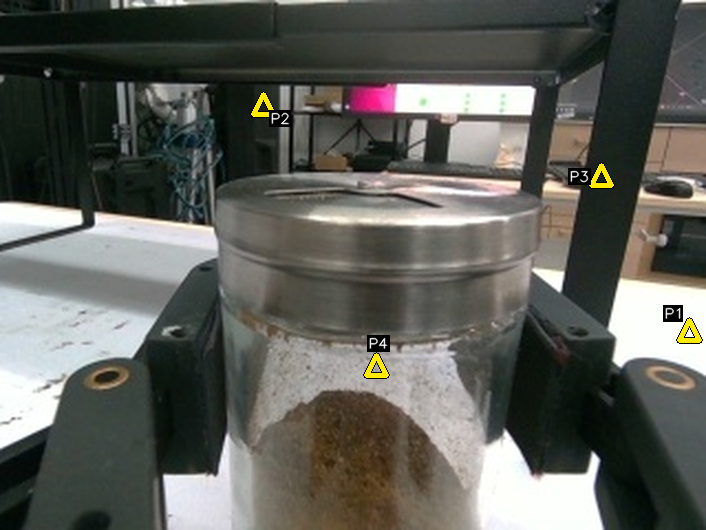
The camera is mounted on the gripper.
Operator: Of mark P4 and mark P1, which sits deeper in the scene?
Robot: Mark P1
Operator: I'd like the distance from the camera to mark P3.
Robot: Roughly 14.4 cm
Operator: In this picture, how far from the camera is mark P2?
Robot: Roughly 237.2 cm
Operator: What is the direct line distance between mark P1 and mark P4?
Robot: Roughly 31.1 cm
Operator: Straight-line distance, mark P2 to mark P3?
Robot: Roughly 241.7 cm
